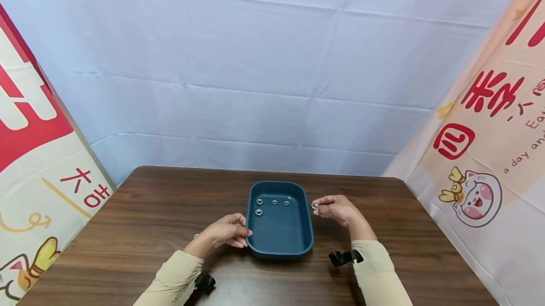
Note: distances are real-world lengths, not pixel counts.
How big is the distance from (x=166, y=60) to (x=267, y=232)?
565mm

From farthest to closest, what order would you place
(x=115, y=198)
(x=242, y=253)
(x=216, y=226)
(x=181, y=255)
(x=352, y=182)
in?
(x=352, y=182) → (x=115, y=198) → (x=242, y=253) → (x=216, y=226) → (x=181, y=255)

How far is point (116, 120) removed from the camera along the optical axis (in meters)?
0.64

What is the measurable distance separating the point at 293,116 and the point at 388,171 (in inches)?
17.88

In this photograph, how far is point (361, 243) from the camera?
0.42 meters

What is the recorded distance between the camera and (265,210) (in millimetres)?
628

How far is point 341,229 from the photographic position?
57.7 centimetres

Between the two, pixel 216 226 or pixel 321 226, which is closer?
pixel 216 226

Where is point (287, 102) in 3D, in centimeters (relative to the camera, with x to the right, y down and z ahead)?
(5.6, -15.8, 57.6)

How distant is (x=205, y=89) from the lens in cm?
55.5

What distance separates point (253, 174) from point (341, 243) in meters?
0.39

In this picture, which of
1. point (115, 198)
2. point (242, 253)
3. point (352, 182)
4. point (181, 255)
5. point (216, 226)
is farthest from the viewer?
point (352, 182)

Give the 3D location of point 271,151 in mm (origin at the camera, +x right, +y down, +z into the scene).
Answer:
(15, -4, 709)

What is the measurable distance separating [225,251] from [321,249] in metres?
0.25

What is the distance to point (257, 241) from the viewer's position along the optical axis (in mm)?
533

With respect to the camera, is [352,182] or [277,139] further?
[352,182]

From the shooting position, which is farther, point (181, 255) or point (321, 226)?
point (321, 226)

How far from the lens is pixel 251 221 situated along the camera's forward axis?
1.924ft

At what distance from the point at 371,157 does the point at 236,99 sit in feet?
1.69

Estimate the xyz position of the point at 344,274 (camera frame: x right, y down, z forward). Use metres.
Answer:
(0.182, 0.319, 0.479)

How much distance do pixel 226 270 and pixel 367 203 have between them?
47.6cm

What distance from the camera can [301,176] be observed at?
0.82 meters

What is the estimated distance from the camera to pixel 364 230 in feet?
1.40
